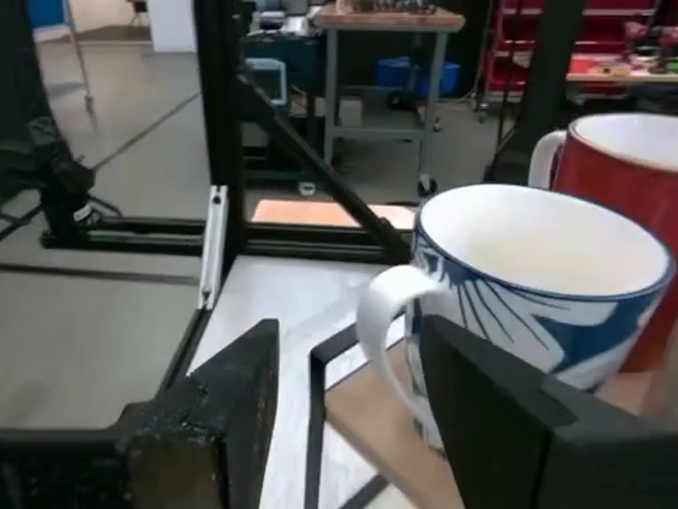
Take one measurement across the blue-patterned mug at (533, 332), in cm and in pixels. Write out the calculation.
True span: about 7.2 cm
Edge pixels: (412, 253), (605, 379)
Span in the image = sqrt((605 - 412)^2 + (379 - 253)^2) = 230 px
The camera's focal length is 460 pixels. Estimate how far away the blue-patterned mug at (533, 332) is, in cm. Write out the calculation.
Distance = focal length * true span / span in the image = 460 * 7.2 / 230 = 14.4 cm
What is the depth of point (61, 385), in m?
1.500
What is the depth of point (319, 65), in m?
2.382
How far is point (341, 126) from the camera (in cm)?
269.4
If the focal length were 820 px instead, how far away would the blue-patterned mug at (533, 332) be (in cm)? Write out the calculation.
Distance = focal length * true span / span in the image = 820 * 7.2 / 230 = 25.7 cm
